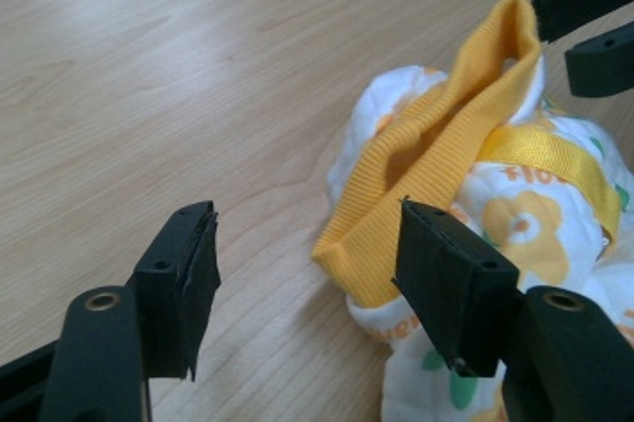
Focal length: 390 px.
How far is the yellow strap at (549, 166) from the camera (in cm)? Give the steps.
Physical size ≈ 4.4 cm
Opposite edges: (492, 132), (619, 207)
Apparent size = √((619 − 492)² + (207 − 132)²) = 147 px
Distance = focal length × physical size / apparent size = 390 × 4.4 / 147 = 11.7 cm
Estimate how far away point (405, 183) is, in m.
0.119
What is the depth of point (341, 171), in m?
0.145
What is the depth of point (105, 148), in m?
0.197
